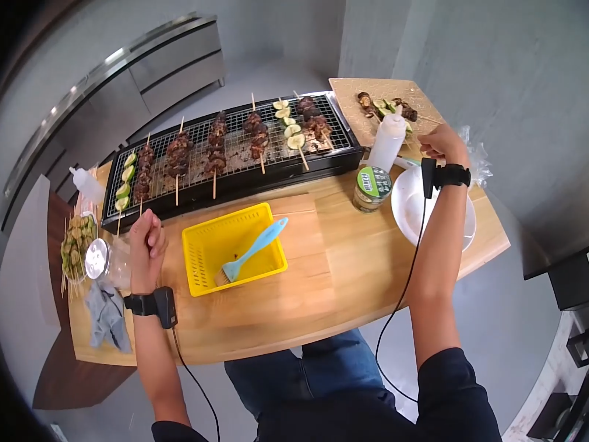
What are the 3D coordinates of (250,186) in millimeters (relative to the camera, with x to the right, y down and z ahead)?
(-93, -73, 468)

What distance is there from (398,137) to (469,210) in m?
0.229

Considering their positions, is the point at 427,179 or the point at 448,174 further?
the point at 427,179

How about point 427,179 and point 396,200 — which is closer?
point 427,179

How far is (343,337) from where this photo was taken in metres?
0.492

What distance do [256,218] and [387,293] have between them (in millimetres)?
261

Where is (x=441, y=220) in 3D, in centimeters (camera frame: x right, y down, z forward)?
(22.7, 0.1, 30.0)

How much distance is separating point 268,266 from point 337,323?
5.87 inches

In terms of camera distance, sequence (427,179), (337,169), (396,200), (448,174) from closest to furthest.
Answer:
1. (448,174)
2. (427,179)
3. (396,200)
4. (337,169)

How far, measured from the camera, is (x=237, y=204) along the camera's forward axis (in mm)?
445

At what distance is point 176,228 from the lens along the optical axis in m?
0.425

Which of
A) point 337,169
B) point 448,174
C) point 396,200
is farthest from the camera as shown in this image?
point 337,169

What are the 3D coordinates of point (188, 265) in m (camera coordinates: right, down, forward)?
(-0.170, 0.070, 0.329)

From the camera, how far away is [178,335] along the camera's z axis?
0.344 metres

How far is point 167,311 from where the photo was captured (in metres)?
0.313

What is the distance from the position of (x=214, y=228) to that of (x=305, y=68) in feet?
7.172

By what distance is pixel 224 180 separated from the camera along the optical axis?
47.2cm

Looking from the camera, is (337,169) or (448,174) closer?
(448,174)

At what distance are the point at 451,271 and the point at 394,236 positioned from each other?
14.4 cm

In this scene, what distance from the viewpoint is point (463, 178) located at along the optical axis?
0.268m

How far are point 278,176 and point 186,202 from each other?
0.209 m

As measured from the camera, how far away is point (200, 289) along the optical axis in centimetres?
31.8

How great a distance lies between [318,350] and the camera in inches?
19.51
